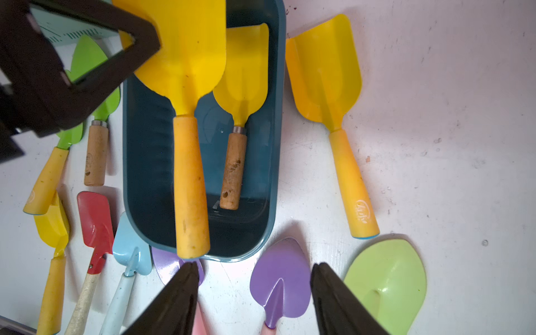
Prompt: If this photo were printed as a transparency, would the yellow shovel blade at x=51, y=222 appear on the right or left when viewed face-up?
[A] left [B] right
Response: A

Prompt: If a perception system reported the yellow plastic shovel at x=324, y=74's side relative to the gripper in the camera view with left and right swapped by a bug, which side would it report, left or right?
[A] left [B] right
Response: A

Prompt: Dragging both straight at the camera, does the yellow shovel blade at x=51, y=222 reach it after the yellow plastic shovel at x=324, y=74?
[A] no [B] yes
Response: B

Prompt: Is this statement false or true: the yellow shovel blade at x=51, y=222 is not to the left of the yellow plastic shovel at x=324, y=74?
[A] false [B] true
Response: A

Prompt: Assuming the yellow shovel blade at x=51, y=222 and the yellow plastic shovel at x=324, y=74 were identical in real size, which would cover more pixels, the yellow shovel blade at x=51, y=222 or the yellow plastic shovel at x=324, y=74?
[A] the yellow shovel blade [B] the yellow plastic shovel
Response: B

